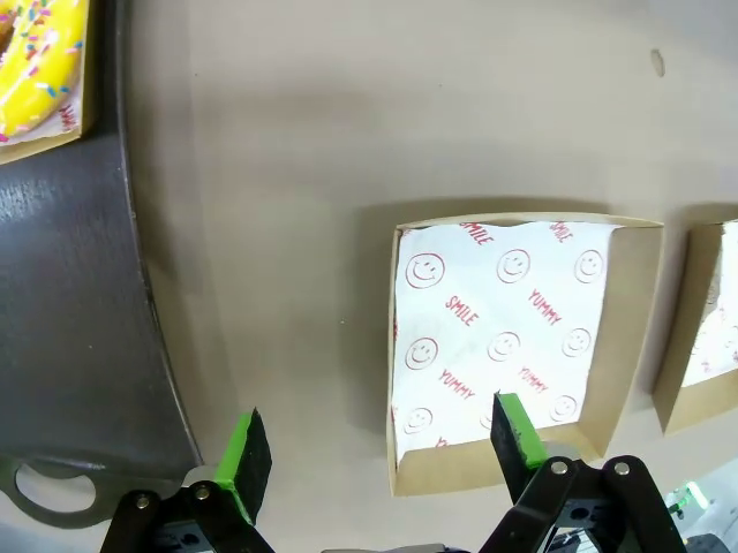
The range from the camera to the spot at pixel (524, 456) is 4in.
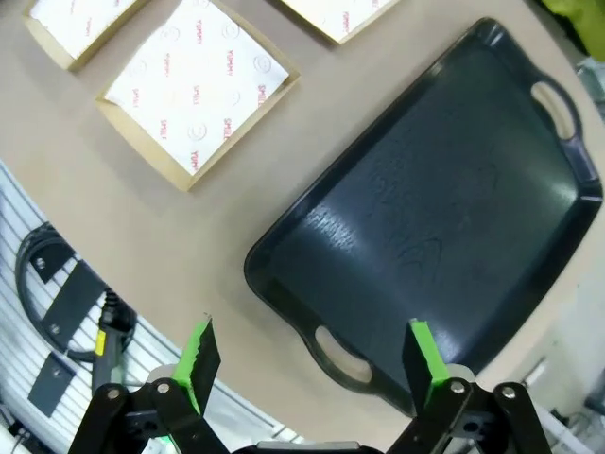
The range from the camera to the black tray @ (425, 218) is 13in.
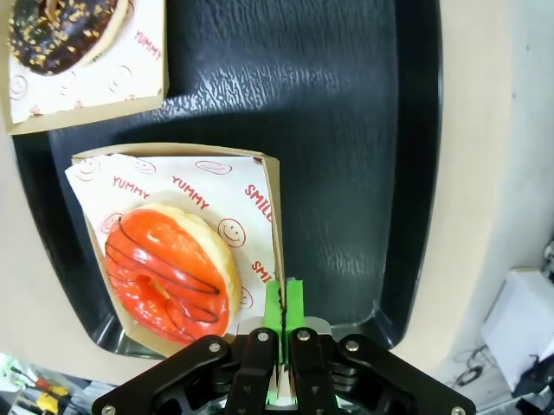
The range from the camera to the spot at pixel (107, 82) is 6in.
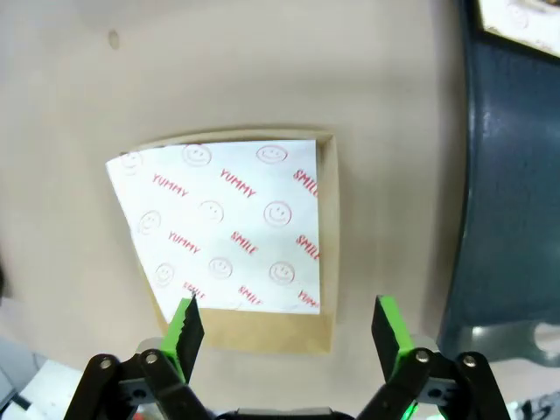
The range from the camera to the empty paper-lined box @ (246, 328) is 9in.
